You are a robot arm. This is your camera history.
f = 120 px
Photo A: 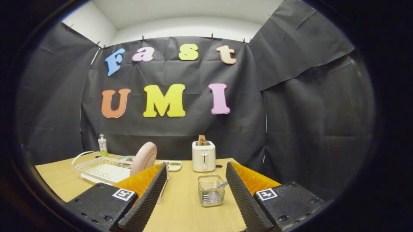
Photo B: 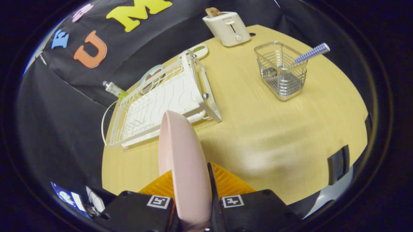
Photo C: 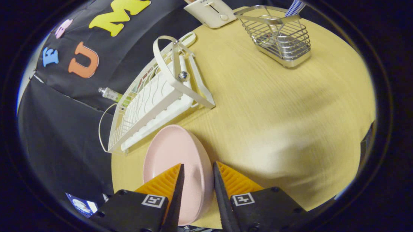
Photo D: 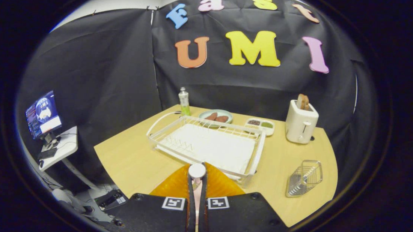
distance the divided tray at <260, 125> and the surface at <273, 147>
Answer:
Straight line: 19.8 cm.
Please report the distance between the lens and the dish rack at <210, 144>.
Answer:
It's 46.6 cm away.
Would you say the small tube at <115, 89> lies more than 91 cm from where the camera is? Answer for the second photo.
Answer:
no
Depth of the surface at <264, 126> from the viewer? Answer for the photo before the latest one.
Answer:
13.4 cm.
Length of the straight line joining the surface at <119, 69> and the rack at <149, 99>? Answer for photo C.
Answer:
The distance is about 55.0 cm.
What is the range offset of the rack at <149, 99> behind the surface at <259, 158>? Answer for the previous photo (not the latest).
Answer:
Estimated 24.1 cm.
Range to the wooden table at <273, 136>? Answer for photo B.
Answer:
Approximately 18.9 cm.
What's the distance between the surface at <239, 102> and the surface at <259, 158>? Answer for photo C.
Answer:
9.3 cm
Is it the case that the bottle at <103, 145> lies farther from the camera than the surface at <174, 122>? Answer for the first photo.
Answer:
no
